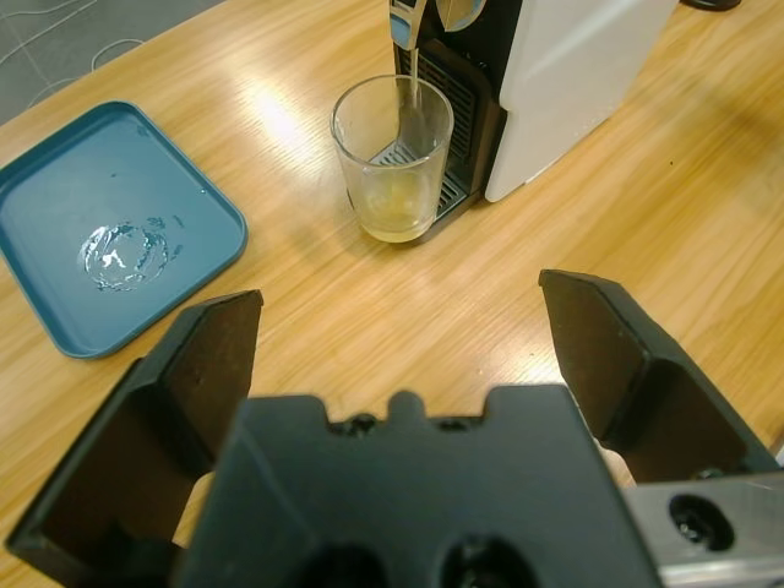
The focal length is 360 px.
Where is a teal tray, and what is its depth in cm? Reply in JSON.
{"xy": [74, 208], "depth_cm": 32.0}
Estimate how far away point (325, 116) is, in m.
0.358
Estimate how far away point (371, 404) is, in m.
0.263
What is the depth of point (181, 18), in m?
1.568
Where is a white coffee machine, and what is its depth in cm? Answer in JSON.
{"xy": [576, 72], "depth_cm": 23.5}
